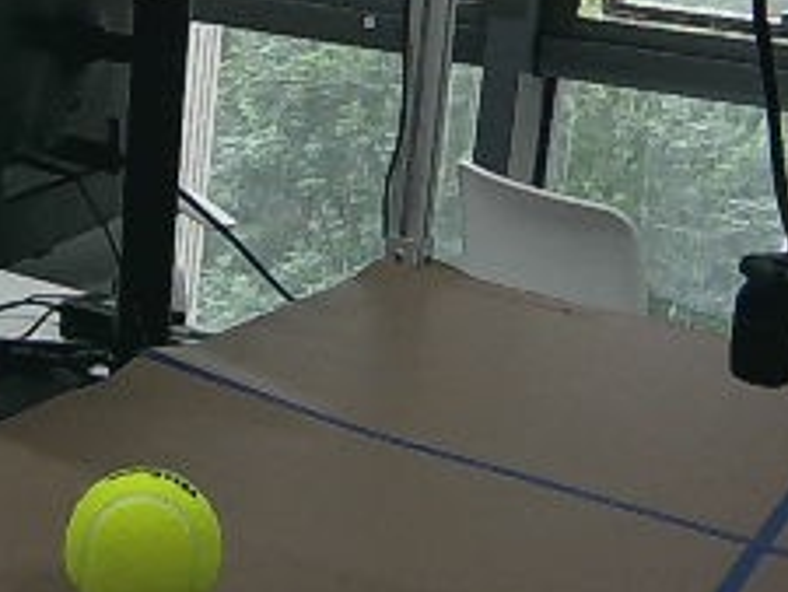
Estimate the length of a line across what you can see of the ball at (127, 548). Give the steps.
True span: about 6.8 cm
Endpoints: (64, 548), (222, 548)
Span in the image = 222 - 64 = 158 px
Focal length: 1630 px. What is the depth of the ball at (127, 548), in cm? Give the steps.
Distance from the camera = focal length * true span / span in the image = 1630 * 6.8 / 158 = 70.2 cm
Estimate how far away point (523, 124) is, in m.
2.723
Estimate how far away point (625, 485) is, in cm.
92.3
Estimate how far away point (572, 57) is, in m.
2.743
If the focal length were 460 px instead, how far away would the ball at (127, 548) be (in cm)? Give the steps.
Distance from the camera = focal length * true span / span in the image = 460 * 6.8 / 158 = 19.8 cm
